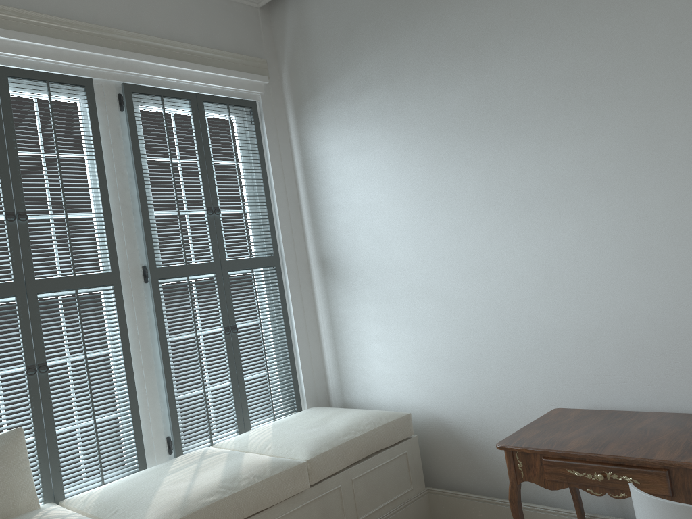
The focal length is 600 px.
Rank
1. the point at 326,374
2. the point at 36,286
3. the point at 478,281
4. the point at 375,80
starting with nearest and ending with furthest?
the point at 36,286 < the point at 478,281 < the point at 375,80 < the point at 326,374

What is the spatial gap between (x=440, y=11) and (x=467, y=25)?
0.19 meters

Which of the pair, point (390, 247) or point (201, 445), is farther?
point (390, 247)

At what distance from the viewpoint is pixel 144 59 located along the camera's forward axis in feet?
10.4

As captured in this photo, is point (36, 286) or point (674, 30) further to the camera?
point (36, 286)

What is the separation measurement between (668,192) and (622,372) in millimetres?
777

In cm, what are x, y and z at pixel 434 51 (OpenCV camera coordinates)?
(45, -106, 306)

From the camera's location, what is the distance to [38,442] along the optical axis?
257 cm

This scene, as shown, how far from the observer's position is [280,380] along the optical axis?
355cm

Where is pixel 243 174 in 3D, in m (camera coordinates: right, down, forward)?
(-0.62, -0.52, 3.64)

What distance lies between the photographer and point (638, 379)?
251cm

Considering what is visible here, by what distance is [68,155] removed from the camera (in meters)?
2.82

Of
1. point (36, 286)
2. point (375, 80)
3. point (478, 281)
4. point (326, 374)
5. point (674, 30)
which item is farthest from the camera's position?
point (326, 374)

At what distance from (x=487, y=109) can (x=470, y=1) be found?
1.77ft

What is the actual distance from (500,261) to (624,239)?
0.59m

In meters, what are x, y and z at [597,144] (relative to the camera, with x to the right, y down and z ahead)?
(1.07, -0.49, 2.55)

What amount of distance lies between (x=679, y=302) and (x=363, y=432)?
1521 millimetres

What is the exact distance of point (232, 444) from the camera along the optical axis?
3.09 meters

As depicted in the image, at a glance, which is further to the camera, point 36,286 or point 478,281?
point 478,281

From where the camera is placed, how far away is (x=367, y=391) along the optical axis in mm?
3582

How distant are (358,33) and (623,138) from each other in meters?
1.62

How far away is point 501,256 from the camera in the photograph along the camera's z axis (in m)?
2.90

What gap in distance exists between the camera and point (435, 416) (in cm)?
325
